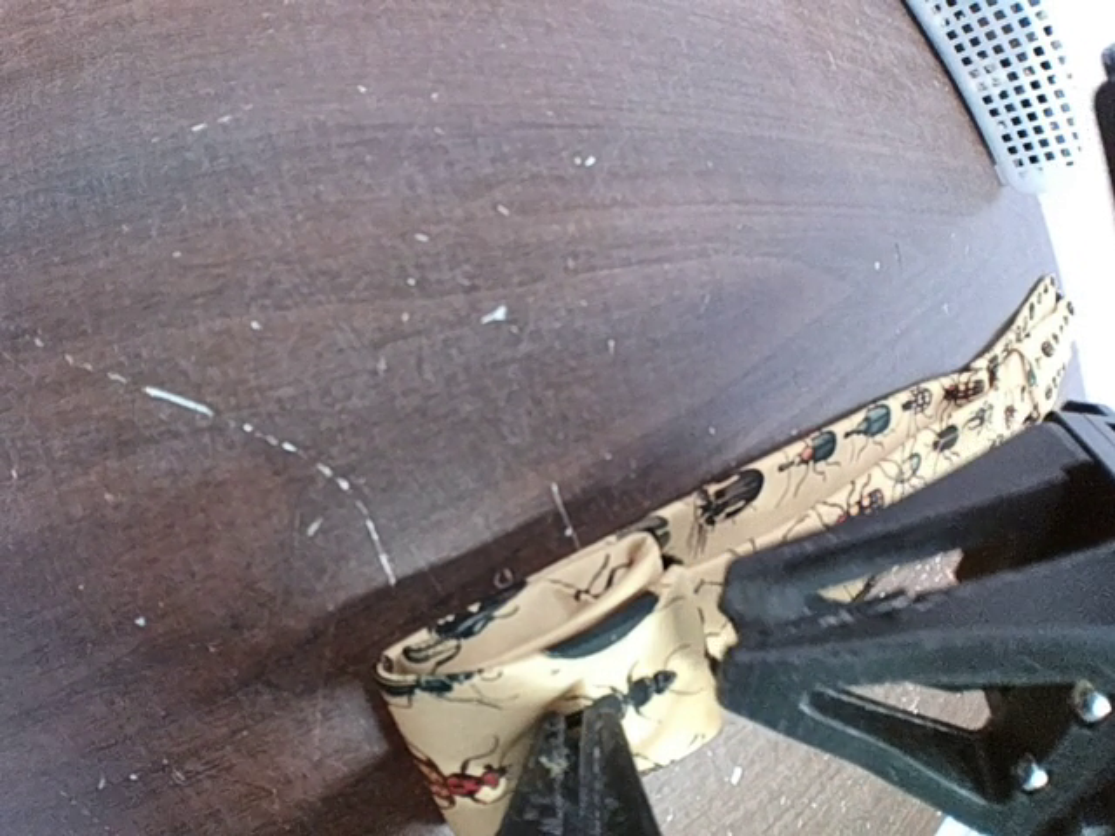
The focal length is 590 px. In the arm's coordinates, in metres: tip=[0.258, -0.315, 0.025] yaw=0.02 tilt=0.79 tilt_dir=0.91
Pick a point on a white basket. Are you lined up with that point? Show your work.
White basket: pixel (1000, 51)
Where the gripper would land if lowered straight down: (533, 708)
Error right in the picture ~ 0.303 m
Error up in the picture ~ 0.325 m
Picture right, in the arm's axes = (cos(yaw), sin(yaw)) = (cos(0.02), sin(0.02)) = (1.000, 0.020)
Picture up, in the arm's axes = (-sin(yaw), cos(yaw)) = (-0.020, 1.000)
Move = error right * picture right + error up * picture up = 0.303 * (1.000, 0.020) + 0.325 * (-0.020, 1.000) = (0.296, 0.331) m
Target = tip + move = (0.258, -0.315) + (0.296, 0.331) = (0.554, 0.016) m
Length of the move = sqrt(0.296**2 + 0.331**2) = 0.444 m
Lined up (within 0.02 m)? 0.444 >= 0.02, so no
